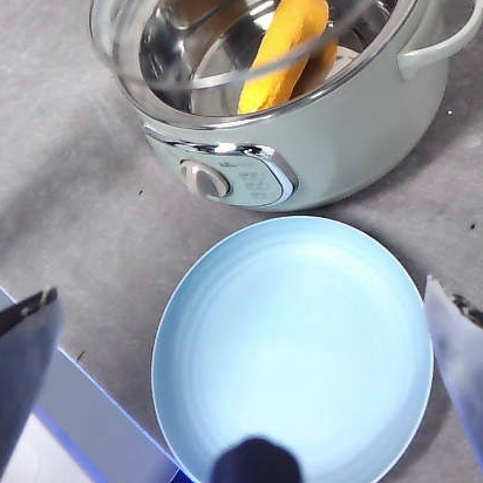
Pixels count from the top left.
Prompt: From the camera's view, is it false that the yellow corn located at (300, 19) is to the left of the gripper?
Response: Yes.

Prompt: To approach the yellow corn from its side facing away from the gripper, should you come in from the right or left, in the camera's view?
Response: Right.

